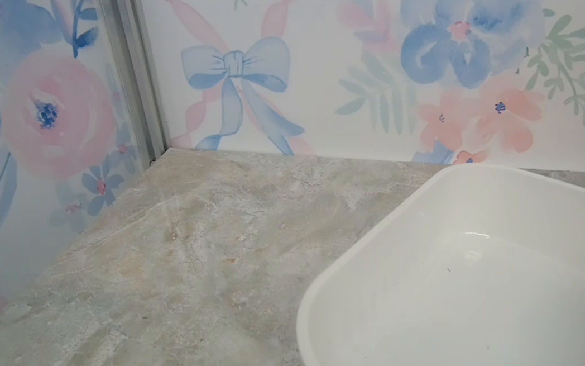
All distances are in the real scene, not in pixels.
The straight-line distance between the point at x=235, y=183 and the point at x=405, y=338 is 10.0 inches.
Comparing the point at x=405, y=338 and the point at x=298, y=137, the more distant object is the point at x=298, y=137.
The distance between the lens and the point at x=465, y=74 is 17.2 inches.
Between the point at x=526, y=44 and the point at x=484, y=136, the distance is 4.1 inches.
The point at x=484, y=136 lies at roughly 18.2 inches from the camera.
